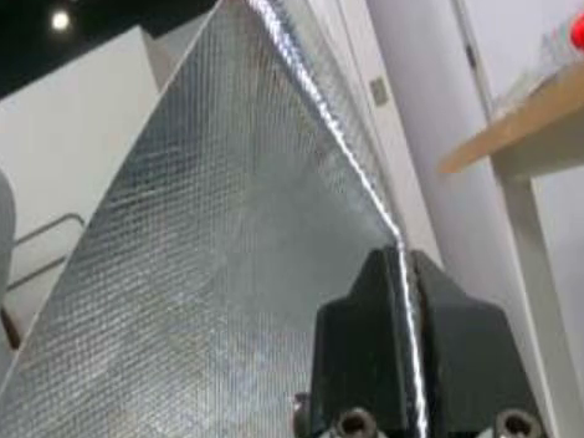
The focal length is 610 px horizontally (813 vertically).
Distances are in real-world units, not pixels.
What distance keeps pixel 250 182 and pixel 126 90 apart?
354.0cm

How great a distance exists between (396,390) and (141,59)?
3616 millimetres

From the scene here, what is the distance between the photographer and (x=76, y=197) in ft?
11.31

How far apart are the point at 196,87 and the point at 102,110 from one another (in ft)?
11.62

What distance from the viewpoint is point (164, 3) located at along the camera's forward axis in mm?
5226

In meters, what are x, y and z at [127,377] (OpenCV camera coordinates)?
(-0.043, 0.032, 0.161)

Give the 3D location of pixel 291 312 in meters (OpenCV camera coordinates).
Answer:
(0.000, 0.019, 0.160)

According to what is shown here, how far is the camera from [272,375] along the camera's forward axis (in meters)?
0.16

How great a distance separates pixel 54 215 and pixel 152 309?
3532mm

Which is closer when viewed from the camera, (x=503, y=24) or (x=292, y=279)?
(x=292, y=279)

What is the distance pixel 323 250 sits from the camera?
0.15 meters

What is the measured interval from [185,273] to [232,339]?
0.059 feet

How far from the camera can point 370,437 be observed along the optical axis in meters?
0.09

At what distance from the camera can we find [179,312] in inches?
6.31

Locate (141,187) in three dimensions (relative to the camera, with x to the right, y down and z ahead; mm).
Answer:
(-38, -6, 158)

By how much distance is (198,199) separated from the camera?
157 mm

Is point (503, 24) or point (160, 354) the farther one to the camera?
point (503, 24)

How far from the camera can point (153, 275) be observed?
15.9 cm

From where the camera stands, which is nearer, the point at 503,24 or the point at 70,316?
the point at 70,316

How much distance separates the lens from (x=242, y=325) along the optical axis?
16.1 cm

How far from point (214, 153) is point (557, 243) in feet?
4.48
